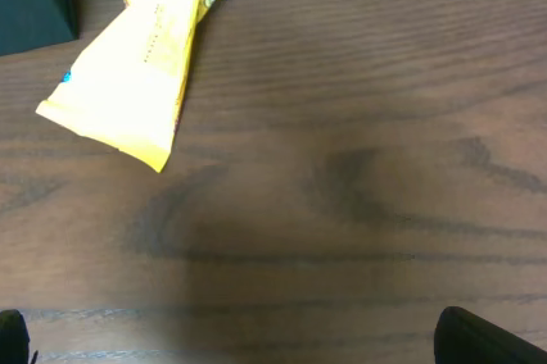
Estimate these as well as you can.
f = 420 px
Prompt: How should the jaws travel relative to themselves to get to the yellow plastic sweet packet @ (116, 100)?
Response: Left by 5.4cm, then up by 2.6cm, then forward by 13.1cm.

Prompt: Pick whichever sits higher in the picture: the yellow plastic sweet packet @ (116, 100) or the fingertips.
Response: The yellow plastic sweet packet @ (116, 100).

